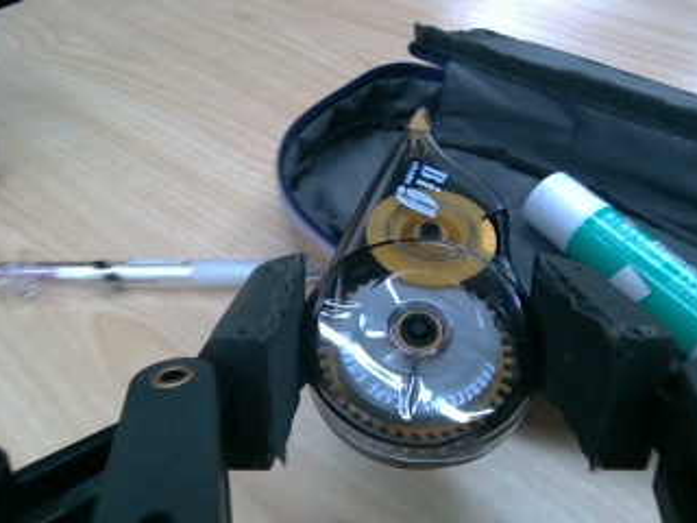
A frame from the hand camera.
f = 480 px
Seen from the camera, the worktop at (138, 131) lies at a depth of 27.9 cm.
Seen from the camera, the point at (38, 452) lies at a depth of 16.7 cm.
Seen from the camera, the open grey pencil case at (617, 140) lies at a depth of 20.0 cm.
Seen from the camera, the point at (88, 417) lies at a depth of 17.3 cm.
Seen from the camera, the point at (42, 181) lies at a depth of 25.7 cm.
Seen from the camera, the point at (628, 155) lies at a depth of 19.9 cm.
